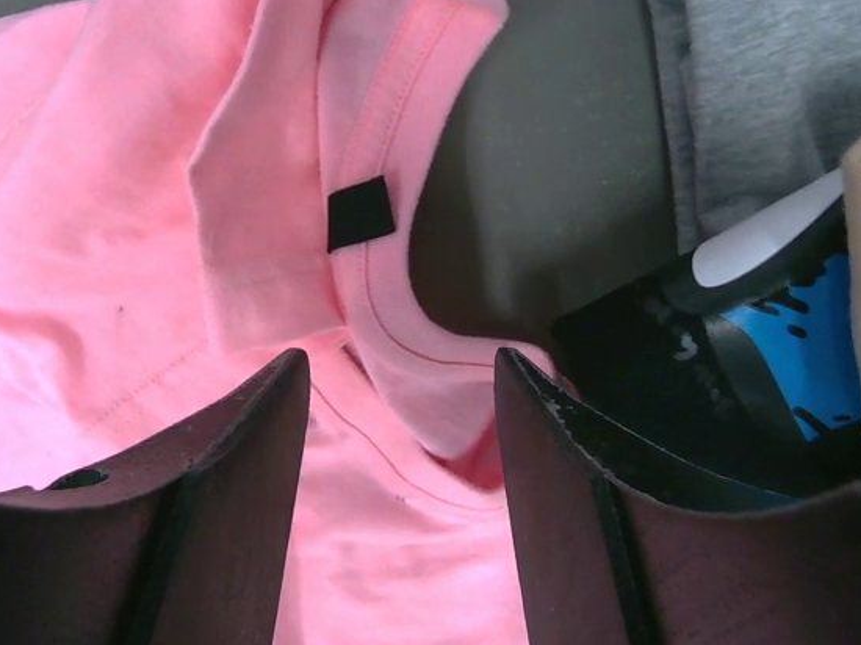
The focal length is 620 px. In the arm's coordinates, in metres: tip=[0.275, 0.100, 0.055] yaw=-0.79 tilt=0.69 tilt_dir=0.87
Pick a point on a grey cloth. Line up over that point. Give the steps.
Grey cloth: pixel (783, 10)
Where the gripper would land: (407, 338)
Gap right in the image ≈ 0.087 m
Gap up in the image ≈ 0.083 m
Image right, in the arm's axes = (cos(yaw), sin(yaw)) = (cos(-0.79), sin(-0.79)) = (0.704, -0.710)
Image up, in the arm's axes = (-sin(yaw), cos(yaw)) = (0.710, 0.704)
Move = gap right × image right + gap up × image up = 0.087 × (0.704, -0.710) + 0.083 × (0.710, 0.704) = (0.120, -0.003) m
New position = tip + move = (0.275, 0.100) + (0.120, -0.003) = (0.395, 0.097) m
Distance to move = √(0.120² + (-0.003)²) = 0.120 m
Lined up already (within 0.02 m)? 0.120 ≥ 0.02, so no
